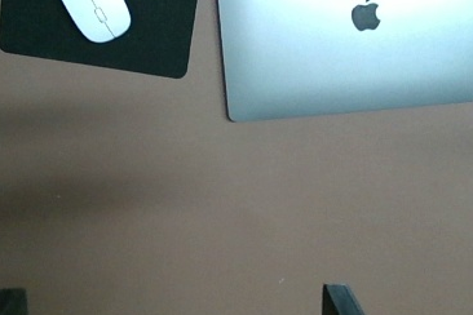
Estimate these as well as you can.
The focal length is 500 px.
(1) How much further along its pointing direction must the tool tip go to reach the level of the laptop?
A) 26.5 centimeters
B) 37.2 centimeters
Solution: B
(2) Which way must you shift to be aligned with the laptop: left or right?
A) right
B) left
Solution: A
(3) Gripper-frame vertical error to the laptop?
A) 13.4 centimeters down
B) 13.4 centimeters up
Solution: B
